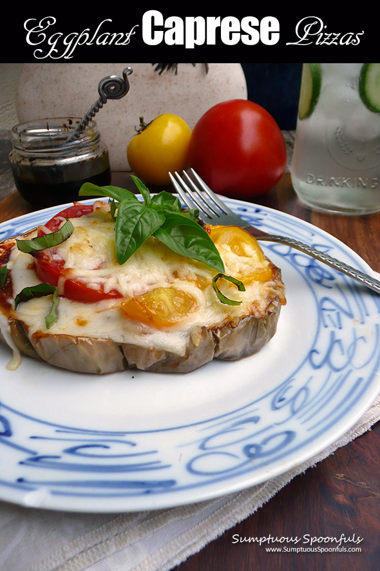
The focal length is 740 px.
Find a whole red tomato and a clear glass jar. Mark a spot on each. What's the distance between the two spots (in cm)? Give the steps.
Whole red tomato: at (237, 150), depth ~ 54.5 cm
Clear glass jar: at (57, 160), depth ~ 50.9 cm
Offset across the image ~ 12.8 cm
Depth offset = 54.5 - 50.9 = 3.6 cm
Straight-line distance = sqrt(offset across the image**2 + depth offset**2) = sqrt(12.8**2 + 3.6**2) = 13.3 cm
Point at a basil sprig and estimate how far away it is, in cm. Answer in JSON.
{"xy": [155, 224], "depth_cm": 37.7}
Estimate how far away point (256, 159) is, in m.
0.54
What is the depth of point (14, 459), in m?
0.32
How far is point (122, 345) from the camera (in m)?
0.35
